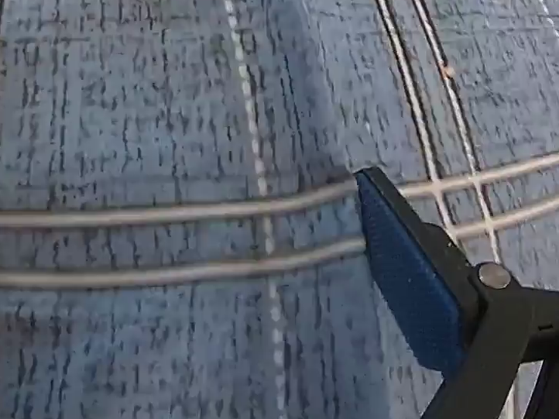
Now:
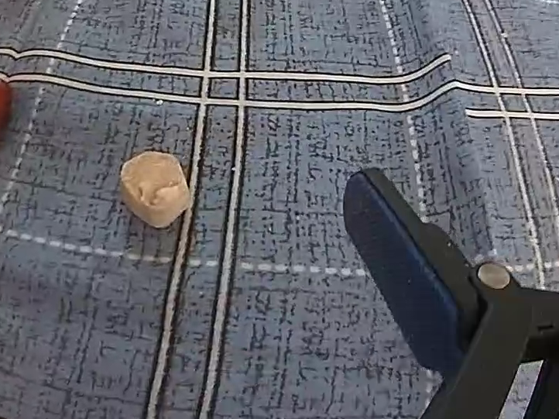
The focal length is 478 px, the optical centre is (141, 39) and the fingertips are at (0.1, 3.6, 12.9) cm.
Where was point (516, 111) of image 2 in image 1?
[467, 222]
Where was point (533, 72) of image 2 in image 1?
[494, 137]
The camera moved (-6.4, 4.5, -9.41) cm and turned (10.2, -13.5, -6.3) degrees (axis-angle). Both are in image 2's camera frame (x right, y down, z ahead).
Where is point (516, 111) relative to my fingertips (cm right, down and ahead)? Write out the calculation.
Same point in image 1: (467, 222)
Lens distortion: too large to triangulate
Estimated depth ≈ 16.2 cm
Right of the camera ≈ 16.7 cm
Down from the camera ≈ 3.2 cm
From the fingertips = (right, down, depth) - fingertips = (16.7, 3.2, 16.2) - (0.1, 3.6, 12.9) = (16.6, -0.4, 3.3) cm
Between the fingers? no
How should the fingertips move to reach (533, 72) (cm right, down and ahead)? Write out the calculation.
Same point in image 1: (494, 137)
Lens distortion: too large to triangulate
Estimated depth ≈ 17.3 cm
Right of the camera ≈ 19.1 cm
Down from the camera ≈ 1.6 cm
From the fingertips = (right, down, depth) - fingertips = (19.1, 1.6, 17.3) - (0.1, 3.6, 12.9) = (19.0, -2.0, 4.4) cm
Between the fingers? no
